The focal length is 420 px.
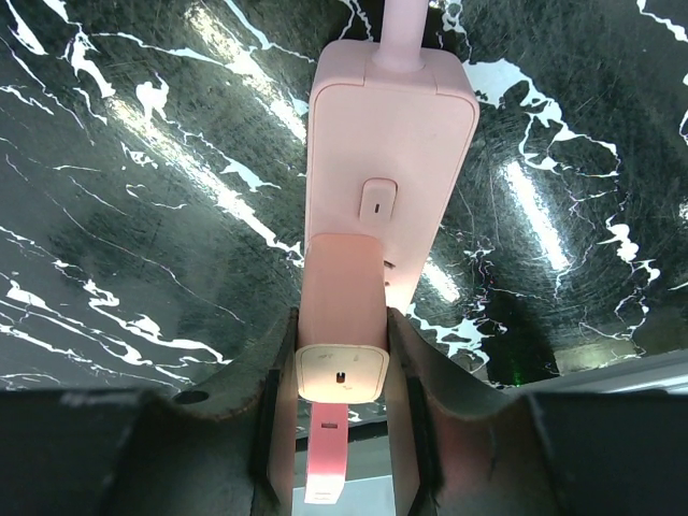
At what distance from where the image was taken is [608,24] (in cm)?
11.4

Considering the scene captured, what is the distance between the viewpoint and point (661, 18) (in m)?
0.113

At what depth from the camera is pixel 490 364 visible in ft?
0.903

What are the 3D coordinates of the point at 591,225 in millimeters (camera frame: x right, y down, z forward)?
(102, -16, 174)

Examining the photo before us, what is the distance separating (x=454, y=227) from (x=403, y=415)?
10.0 centimetres

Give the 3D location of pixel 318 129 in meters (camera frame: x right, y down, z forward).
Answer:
(-0.008, -0.035, 0.110)

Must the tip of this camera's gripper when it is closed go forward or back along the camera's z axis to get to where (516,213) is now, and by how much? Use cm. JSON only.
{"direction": "forward", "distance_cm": 2.0}

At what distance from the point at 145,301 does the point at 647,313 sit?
270 millimetres

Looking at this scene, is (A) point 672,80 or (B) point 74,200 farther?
(B) point 74,200

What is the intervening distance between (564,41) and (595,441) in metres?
0.118

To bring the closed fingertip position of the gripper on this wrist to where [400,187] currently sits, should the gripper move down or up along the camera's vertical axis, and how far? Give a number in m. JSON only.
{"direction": "up", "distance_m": 0.041}

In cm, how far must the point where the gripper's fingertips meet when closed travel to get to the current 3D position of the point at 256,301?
8.6

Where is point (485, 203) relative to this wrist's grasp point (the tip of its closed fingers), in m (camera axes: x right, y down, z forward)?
(0.056, -0.043, 0.017)

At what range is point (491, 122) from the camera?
0.138 meters

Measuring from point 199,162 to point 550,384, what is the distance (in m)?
0.277

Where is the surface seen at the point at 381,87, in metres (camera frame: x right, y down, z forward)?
(0.008, -0.042, 0.101)

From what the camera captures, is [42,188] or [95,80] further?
[42,188]

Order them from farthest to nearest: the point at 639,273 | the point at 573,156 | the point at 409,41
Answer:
the point at 639,273 > the point at 573,156 > the point at 409,41

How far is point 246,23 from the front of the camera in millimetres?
116

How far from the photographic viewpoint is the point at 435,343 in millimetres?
107

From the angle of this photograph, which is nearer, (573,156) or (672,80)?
(672,80)

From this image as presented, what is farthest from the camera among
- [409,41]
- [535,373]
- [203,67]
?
[535,373]

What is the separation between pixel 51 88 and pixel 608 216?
0.207 metres

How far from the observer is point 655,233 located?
17.7cm

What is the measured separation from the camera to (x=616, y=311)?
0.736 feet

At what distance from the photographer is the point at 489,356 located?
26.6 centimetres

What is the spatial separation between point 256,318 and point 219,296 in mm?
26
